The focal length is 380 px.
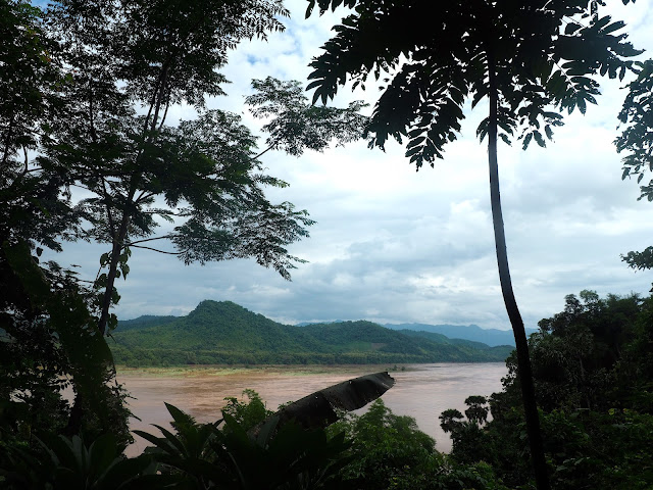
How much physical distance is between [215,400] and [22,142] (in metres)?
27.6

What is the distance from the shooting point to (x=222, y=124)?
34.2ft

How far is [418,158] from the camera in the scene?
11.0ft

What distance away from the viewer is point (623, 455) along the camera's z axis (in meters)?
3.95

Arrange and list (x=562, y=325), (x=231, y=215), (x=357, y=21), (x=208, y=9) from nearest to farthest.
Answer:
(x=357, y=21) < (x=208, y=9) < (x=231, y=215) < (x=562, y=325)

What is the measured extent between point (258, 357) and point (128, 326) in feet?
111

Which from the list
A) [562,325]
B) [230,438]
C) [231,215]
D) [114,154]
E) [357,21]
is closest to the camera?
[230,438]

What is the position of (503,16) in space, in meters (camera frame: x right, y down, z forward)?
(1.10, -1.42, 2.40)

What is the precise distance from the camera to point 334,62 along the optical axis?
9.41 ft

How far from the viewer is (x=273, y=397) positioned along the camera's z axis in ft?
100

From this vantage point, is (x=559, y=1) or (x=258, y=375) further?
(x=258, y=375)

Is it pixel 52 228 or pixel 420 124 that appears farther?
pixel 52 228

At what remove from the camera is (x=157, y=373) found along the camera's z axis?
4591 centimetres

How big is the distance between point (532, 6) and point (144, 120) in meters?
10.3

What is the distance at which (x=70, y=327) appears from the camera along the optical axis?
2480 millimetres

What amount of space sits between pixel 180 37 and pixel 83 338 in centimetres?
777

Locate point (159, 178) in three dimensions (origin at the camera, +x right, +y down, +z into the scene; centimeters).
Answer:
(-284, -114, 655)

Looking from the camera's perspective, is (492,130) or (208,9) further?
(208,9)

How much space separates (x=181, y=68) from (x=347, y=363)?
58813mm

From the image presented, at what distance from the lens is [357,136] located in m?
11.5

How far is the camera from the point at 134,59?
8828 millimetres

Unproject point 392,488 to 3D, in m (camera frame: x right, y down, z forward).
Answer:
(0.76, 2.82, 4.46)

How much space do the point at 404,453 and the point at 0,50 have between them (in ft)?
23.5
